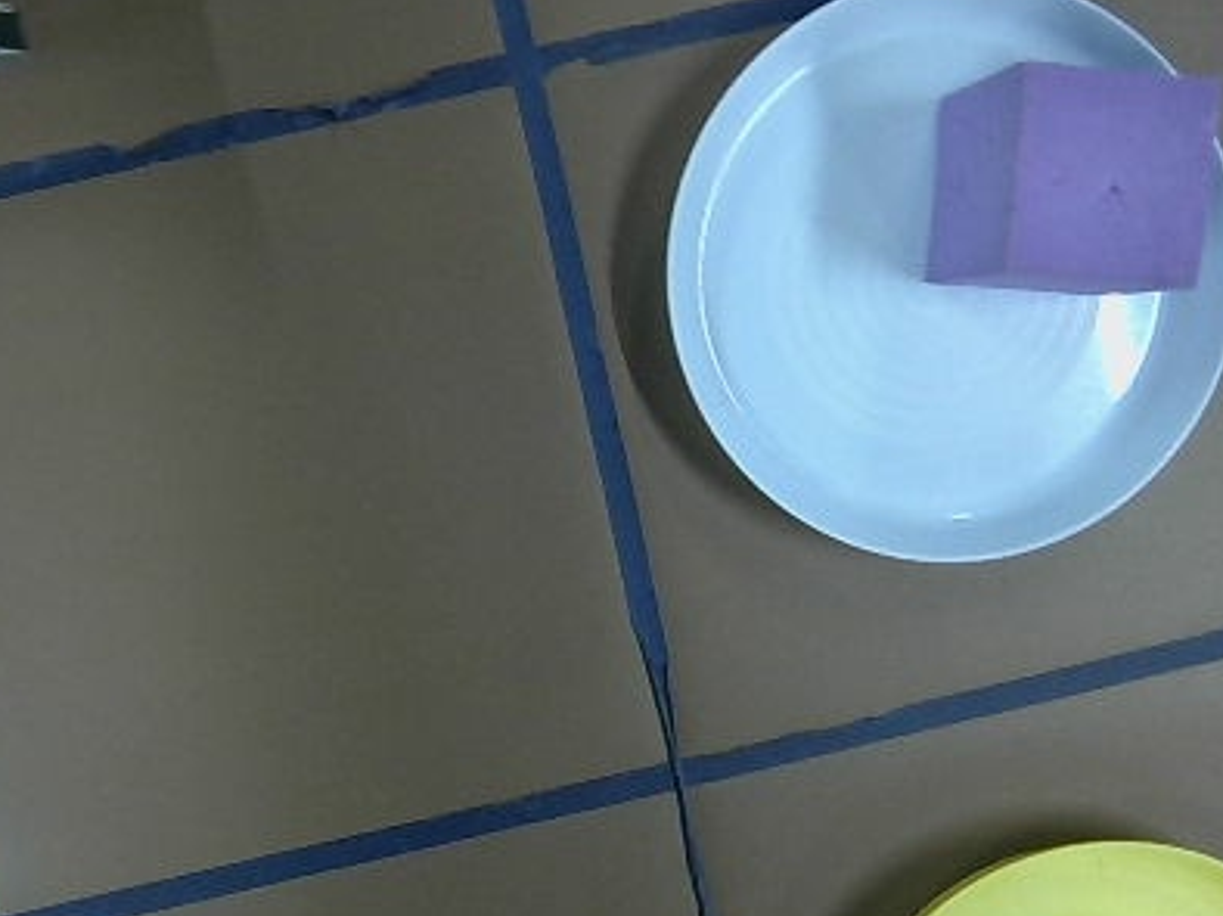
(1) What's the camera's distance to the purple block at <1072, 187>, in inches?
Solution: about 16.3 inches
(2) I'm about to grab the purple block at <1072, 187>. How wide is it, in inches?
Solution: about 3.2 inches
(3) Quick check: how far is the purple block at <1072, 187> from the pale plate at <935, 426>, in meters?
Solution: about 0.094 meters
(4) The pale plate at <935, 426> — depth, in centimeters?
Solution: about 47.6 centimeters
